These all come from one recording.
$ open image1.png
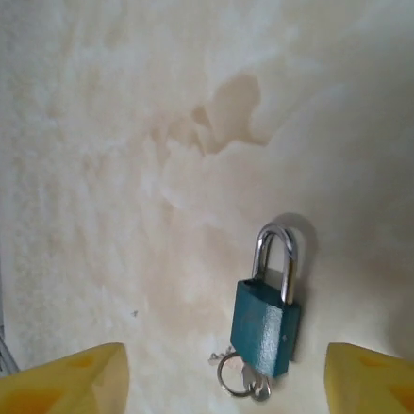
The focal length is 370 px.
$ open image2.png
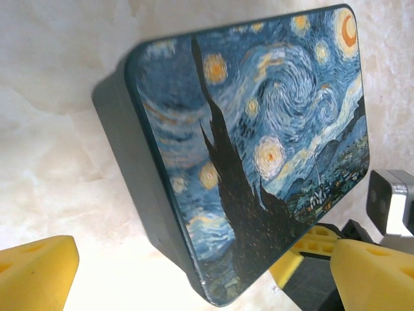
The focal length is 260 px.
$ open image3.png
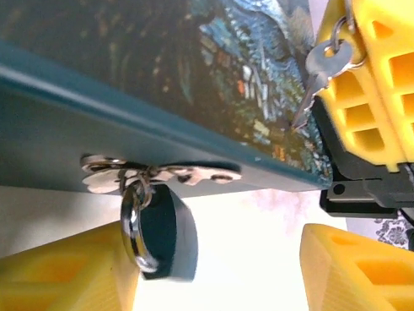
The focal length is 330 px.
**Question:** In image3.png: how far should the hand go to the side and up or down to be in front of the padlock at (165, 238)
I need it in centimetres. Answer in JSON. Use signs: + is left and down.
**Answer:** {"left_cm": 1.4, "down_cm": -0.9}

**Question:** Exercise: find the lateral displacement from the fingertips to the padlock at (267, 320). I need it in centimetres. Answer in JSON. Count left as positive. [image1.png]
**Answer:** {"left_cm": -1.3}

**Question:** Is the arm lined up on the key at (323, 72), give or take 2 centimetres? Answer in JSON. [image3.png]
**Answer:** {"value": false}

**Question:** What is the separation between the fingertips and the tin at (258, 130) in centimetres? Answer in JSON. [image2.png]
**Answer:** {"value_cm": 6.6}

